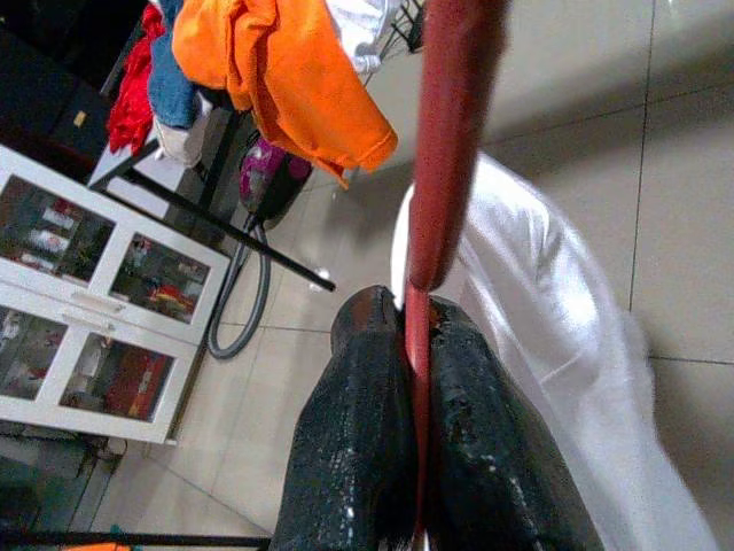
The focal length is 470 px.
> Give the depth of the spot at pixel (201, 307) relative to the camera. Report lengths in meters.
1.630 m
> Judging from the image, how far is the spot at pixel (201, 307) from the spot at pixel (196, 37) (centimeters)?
122.6 cm
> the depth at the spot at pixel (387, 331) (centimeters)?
7.5 cm
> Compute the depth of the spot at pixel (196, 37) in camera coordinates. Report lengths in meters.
0.538 m
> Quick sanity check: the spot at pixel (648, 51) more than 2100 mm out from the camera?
no
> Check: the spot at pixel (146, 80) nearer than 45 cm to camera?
no
